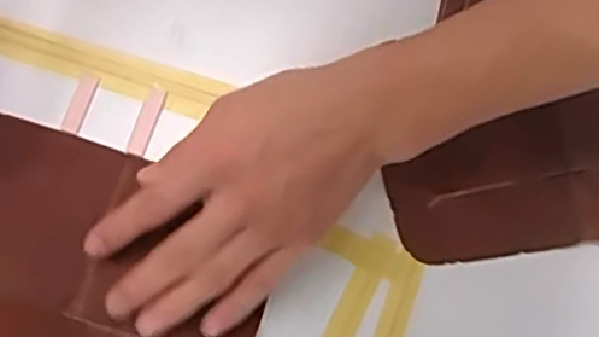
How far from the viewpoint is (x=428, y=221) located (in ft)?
1.395

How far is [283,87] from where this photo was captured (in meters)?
0.386

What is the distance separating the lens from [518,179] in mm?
426

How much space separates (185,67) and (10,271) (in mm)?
150

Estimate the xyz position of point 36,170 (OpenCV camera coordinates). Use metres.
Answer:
(-0.150, 0.001, 0.417)

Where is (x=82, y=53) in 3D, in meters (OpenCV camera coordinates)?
(-0.127, -0.067, 0.427)

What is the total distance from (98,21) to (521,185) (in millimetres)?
259

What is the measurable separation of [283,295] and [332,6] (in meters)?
0.171

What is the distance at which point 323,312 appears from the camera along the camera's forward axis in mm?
414

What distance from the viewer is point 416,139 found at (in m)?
0.369

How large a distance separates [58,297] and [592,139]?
305mm

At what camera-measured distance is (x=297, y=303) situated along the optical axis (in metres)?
0.414

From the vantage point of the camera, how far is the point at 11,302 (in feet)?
1.309

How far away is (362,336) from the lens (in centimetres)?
41.4

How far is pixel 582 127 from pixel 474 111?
0.097 metres

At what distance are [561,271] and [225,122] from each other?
8.05 inches

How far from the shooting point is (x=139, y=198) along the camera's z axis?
0.387 metres

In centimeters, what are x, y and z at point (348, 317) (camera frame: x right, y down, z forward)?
(2.6, 8.0, 41.4)
